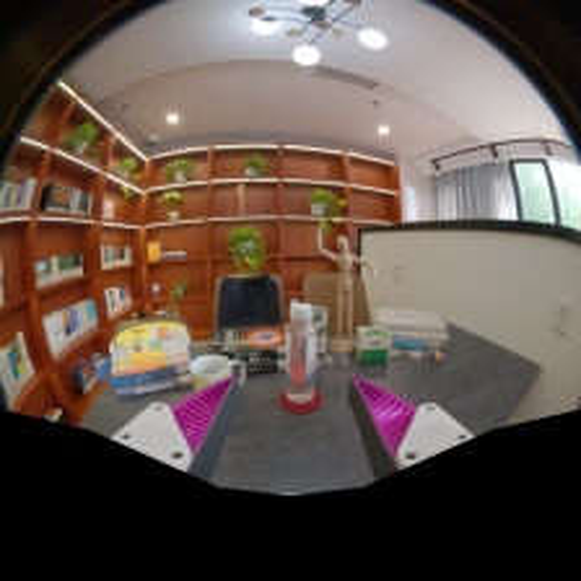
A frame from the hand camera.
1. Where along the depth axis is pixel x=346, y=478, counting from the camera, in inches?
8.3
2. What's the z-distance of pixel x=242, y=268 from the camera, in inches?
96.1
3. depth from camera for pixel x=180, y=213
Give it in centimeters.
227.5
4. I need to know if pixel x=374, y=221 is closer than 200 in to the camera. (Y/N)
Y.
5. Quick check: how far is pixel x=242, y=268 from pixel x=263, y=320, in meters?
1.421
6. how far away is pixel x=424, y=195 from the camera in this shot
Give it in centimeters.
260.2
